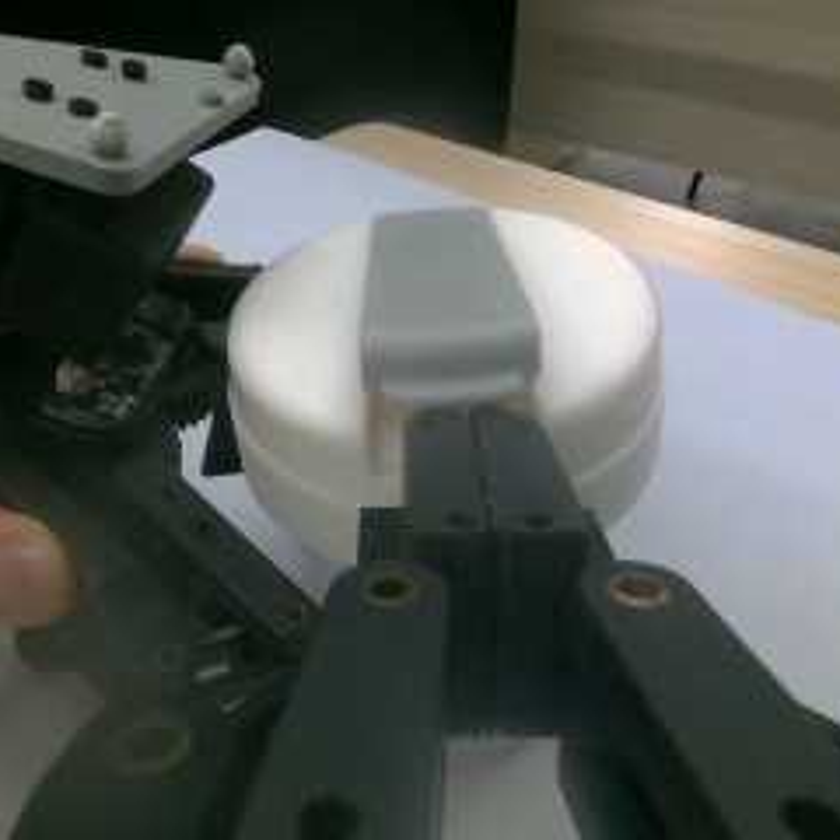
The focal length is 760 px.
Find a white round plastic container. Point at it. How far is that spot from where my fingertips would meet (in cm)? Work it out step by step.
Where the fingertips would meet: at (458, 463), depth ≈ 11.2 cm
White round plastic container: at (320, 428), depth ≈ 9.9 cm
Forward = object depth − fingertip depth = 9.9 − 11.2 = -1.3 cm
Right of the fingertips ≈ -1.9 cm
Down from the fingertips ≈ -0.5 cm
Straight-line distance = √(forward² + right² + down²) = √((-1.3)² + (-1.9)² + (-0.5)²) = 2.4 cm
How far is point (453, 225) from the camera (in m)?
0.15
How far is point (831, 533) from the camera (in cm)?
23.6
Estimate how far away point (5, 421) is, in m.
0.13
